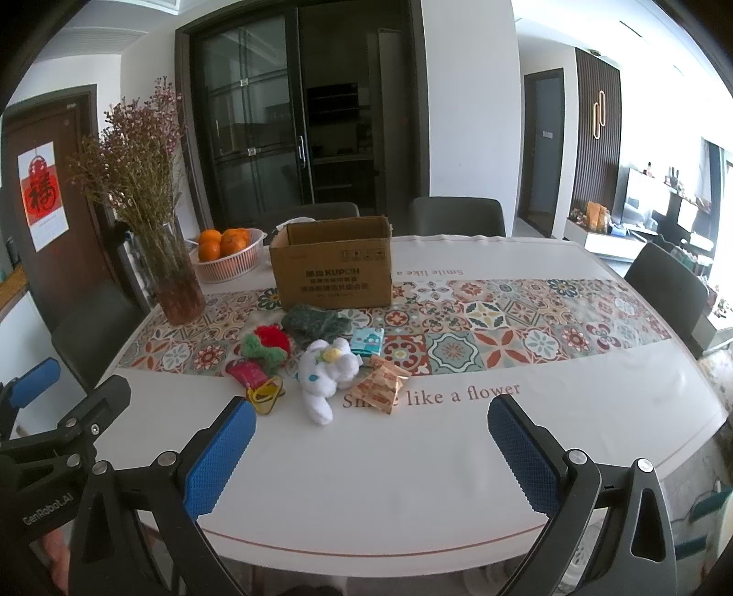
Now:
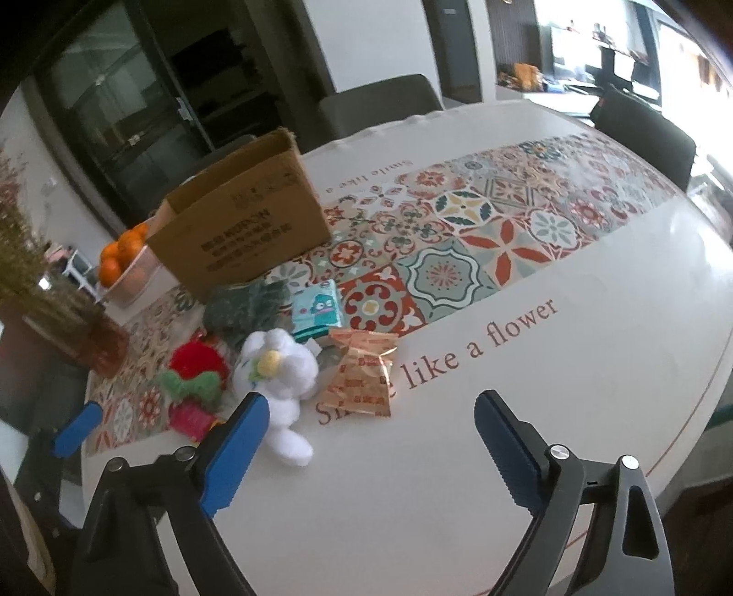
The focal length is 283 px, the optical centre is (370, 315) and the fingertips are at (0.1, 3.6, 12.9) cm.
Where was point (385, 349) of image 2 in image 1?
[402, 375]
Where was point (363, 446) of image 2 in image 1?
[366, 426]
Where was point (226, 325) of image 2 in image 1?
[301, 328]
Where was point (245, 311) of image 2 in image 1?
[319, 325]
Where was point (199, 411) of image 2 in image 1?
[259, 370]
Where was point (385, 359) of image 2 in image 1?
[399, 380]
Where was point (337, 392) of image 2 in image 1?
[363, 389]
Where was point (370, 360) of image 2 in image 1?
[391, 377]
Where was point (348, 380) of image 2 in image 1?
[374, 383]
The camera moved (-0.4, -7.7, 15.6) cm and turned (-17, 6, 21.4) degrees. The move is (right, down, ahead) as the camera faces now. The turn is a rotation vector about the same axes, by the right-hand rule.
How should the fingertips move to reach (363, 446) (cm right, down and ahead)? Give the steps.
Match in image 1: (366, 426)
Lens distortion: small
With the camera's turn undone = (366, 426) rotated by (17, -6, -21.4) degrees = (361, 338)
Disparity in y = 338 - 446 = -108 px
Pixels from centre = 338 - 315 = 23 px
Depth = (focal length × move down - pixels from centre × move ahead) / disparity = (283 × (-7.7) - 23 × 15.6) / (-108) = (-2179.1 - 358.8) / (-108) = -2537.9 / (-108) = 23.5 cm
Right of the camera ≈ -0.7 cm
Down from the camera ≈ 11.7 cm
Offset = (right, down, depth) - fingertips = (-0.7, 11.7, 23.5) - (0.1, 3.6, 12.9) = (-0.8, 8.1, 10.6) cm
Between the fingers? no
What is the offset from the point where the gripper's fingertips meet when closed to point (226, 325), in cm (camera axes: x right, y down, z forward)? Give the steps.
Match in image 1: (301, 328)
Lens distortion: small
With the camera's turn undone = (301, 328) rotated by (17, -6, -21.4) degrees = (262, 275)
Disparity in y = 275 - 325 = -50 px
Pixels from centre = 275 - 315 = -40 px
Depth = (focal length × move down - pixels from centre × move ahead) / disparity = (283 × (-7.7) - (-40) × 15.6) / (-50) = (-2179.1 - (-624)) / (-50) = -1555.1 / (-50) = 31.1 cm
Right of the camera ≈ -17.5 cm
Down from the camera ≈ 1.1 cm
Offset = (right, down, depth) - fingertips = (-17.5, 1.1, 31.1) - (0.1, 3.6, 12.9) = (-17.6, -2.5, 18.2) cm
Between the fingers? no
